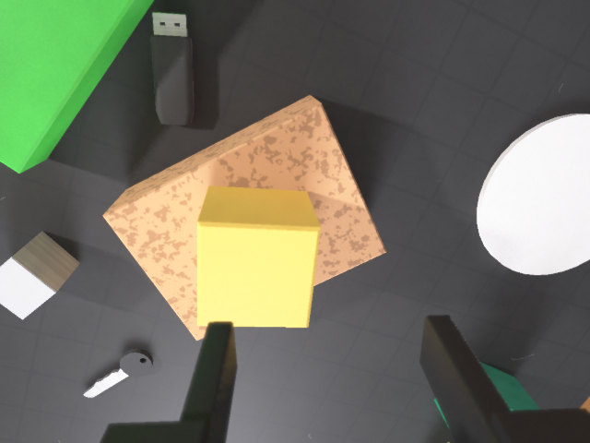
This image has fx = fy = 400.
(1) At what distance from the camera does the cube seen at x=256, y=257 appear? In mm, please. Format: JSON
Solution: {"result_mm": 141}
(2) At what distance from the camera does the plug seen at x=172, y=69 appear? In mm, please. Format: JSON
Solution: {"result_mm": 180}
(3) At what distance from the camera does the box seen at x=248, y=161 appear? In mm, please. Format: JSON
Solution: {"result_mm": 171}
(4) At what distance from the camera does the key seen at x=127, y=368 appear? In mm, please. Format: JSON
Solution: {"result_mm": 248}
